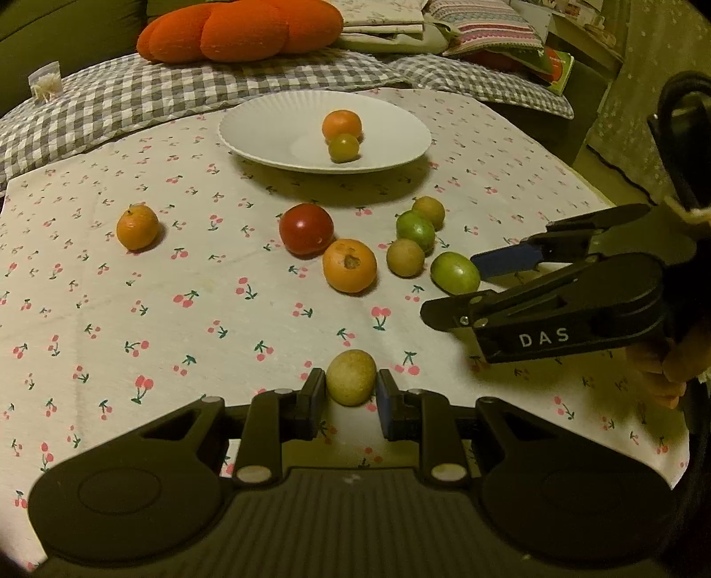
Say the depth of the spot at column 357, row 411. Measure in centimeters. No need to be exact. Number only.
16

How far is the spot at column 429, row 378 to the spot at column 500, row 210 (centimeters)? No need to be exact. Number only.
20

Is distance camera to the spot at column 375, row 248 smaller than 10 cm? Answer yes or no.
No.

